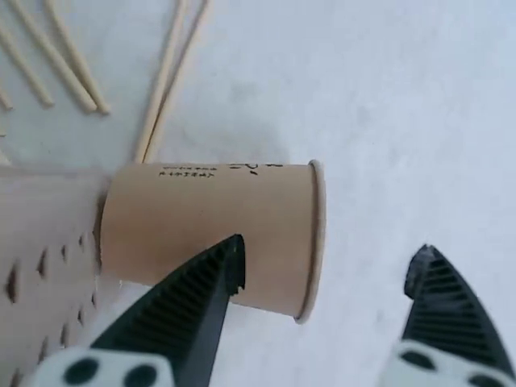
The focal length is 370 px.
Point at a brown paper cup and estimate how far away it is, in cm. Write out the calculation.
Location: (167, 211)
Endpoints: (101, 228), (323, 242)
Apparent size = √((323 − 101)² + (242 − 228)²) = 222 px
Actual size ≈ 9.8 cm
Depth = focal length × actual size / apparent size = 370 × 9.8 / 222 = 16.3 cm
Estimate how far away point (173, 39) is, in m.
0.207
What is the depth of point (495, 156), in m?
0.238
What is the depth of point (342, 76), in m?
0.223
